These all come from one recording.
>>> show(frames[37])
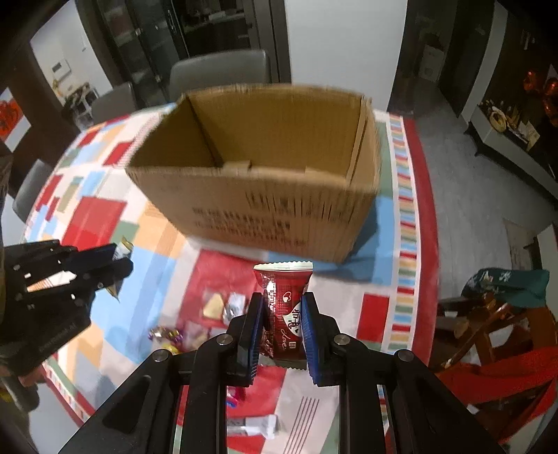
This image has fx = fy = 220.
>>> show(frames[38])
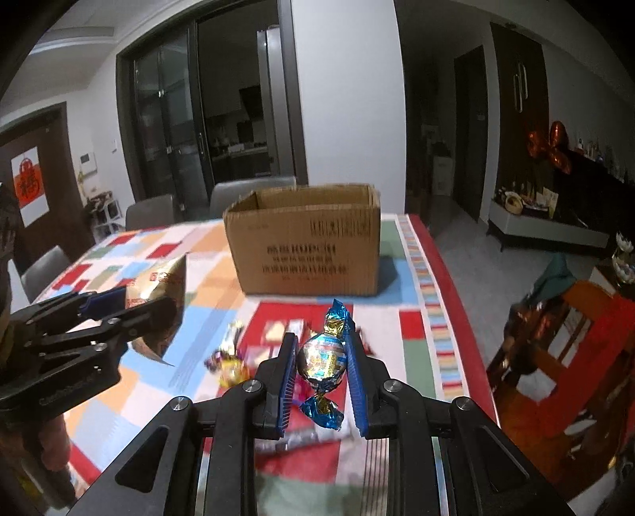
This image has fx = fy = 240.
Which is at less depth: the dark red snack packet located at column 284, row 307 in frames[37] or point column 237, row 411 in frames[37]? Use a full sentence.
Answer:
Of the dark red snack packet located at column 284, row 307 in frames[37] and point column 237, row 411 in frames[37], the camera is closer to the dark red snack packet located at column 284, row 307 in frames[37].
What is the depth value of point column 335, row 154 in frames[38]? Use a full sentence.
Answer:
Looking through the camera, point column 335, row 154 in frames[38] is about 132.5 cm away.
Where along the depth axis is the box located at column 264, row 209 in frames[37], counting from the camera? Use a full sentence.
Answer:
The distance between the lens and the box located at column 264, row 209 in frames[37] is 17.7 cm.
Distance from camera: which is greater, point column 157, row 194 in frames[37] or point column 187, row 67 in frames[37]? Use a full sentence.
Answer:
As for point column 157, row 194 in frames[37] and point column 187, row 67 in frames[37], the farther away is point column 187, row 67 in frames[37].
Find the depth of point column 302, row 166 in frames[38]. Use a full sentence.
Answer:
Looking through the camera, point column 302, row 166 in frames[38] is about 139.4 cm away.
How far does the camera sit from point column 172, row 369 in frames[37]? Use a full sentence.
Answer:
The distance between the camera and point column 172, row 369 in frames[37] comes out to 6.0 cm.
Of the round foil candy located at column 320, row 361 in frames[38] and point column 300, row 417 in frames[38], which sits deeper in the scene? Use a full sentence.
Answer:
Checking the round foil candy located at column 320, row 361 in frames[38] against point column 300, row 417 in frames[38], the farther from the camera turns out to be point column 300, row 417 in frames[38].
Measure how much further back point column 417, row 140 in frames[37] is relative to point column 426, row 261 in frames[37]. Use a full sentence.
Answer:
Along the optical axis, point column 417, row 140 in frames[37] is offset behind point column 426, row 261 in frames[37] by 10.1 cm.
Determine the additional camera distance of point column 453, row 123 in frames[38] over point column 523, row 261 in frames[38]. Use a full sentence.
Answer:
Compared with point column 523, row 261 in frames[38], point column 453, row 123 in frames[38] is farther from the lens by 91.4 cm.
